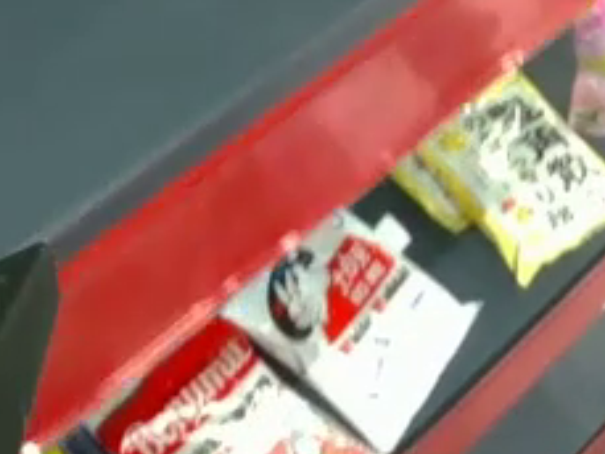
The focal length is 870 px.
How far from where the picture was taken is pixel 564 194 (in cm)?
70.0

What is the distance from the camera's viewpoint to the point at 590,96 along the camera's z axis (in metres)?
0.729

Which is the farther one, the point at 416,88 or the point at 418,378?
the point at 418,378

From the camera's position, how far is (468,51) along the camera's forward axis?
286 millimetres

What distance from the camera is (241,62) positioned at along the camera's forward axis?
0.263 m

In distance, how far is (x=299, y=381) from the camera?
2.112ft

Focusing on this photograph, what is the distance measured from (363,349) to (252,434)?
103 mm

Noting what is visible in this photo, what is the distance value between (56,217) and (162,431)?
1.267 ft

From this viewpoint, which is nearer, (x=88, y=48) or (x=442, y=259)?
(x=88, y=48)

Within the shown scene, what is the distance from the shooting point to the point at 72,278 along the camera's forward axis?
0.235 m

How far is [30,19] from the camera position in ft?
0.947

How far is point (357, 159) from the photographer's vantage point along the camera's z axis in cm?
27.3

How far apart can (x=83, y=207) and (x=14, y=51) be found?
2.81 inches

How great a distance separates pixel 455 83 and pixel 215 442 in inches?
15.04

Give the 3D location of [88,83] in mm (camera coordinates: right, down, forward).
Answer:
(-64, -43, 268)

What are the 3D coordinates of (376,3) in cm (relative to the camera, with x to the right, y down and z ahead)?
(2.3, -6.7, 26.9)

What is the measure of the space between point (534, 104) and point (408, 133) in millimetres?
507

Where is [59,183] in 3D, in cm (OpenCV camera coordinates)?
(-6.8, -1.2, 24.6)

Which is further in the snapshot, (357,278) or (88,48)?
(357,278)

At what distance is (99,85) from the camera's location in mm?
267

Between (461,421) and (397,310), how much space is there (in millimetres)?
98
